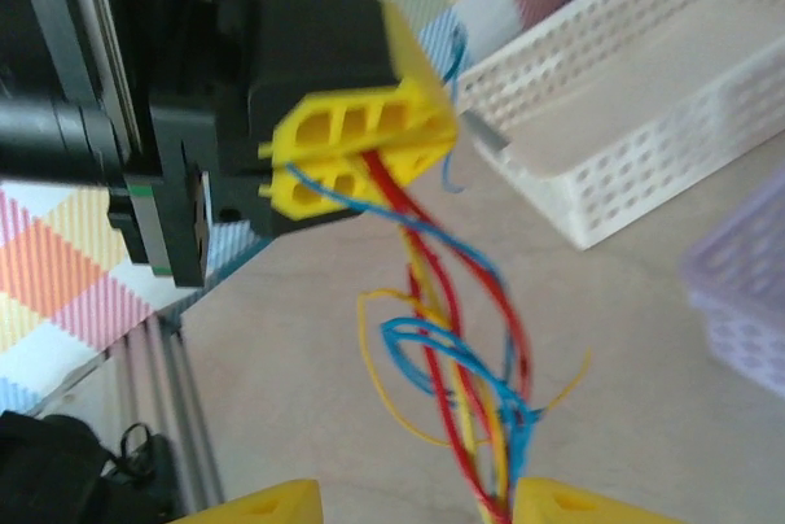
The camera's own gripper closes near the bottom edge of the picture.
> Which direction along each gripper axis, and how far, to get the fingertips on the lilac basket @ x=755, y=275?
Right 19.2 cm, down 3.4 cm and forward 19.6 cm.
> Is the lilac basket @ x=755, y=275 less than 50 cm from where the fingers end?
Yes.
